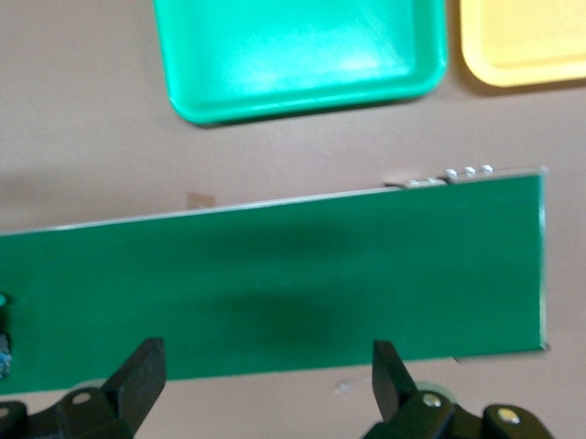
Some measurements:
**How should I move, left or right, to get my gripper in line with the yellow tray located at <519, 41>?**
From what I can see, right.

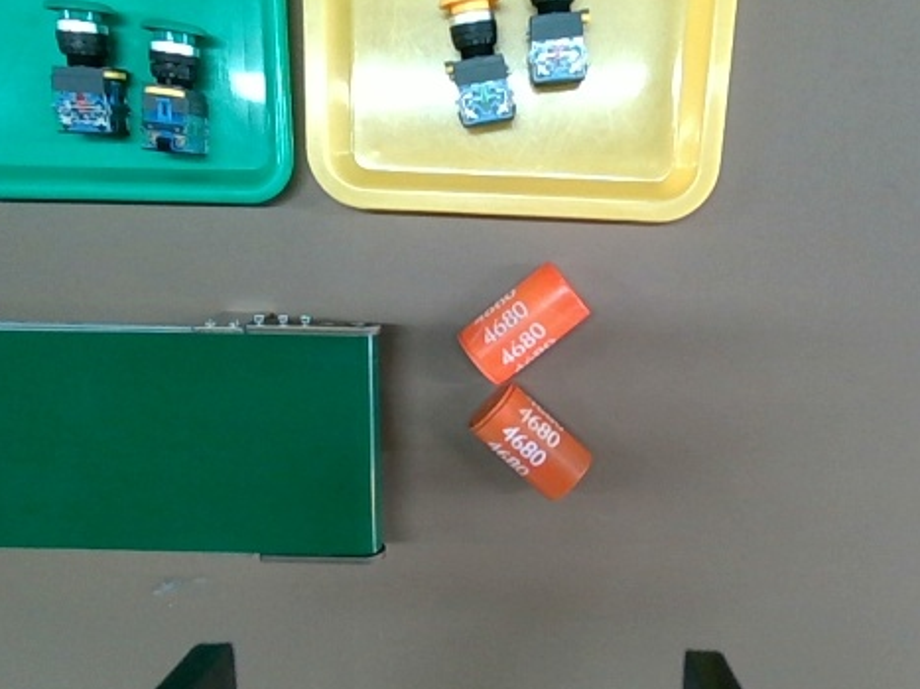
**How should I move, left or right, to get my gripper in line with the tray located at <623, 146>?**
From what I can see, right.

